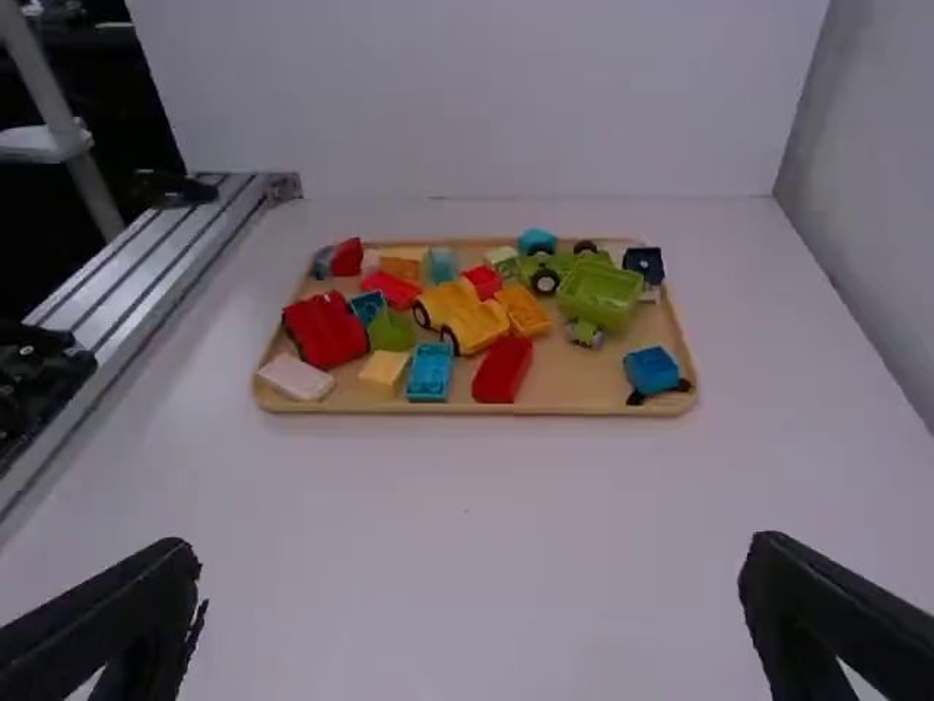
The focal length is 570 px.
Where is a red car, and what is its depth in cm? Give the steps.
Position in the image: (324, 330)
Endpoints: (296, 346), (356, 316)
Apparent size = sqrt((356 - 296)**2 + (346 - 316)**2) = 67 px
Real size ~ 6.0 cm
Distance from the camera = focal length * real size / apparent size = 570 * 6.0 / 67 = 51.0 cm
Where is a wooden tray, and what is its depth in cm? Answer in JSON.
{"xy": [613, 405], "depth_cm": 46.5}
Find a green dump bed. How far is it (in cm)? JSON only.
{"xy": [599, 292], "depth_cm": 52.4}
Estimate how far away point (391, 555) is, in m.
0.377
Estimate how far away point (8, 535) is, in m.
0.400
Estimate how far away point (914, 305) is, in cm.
48.9
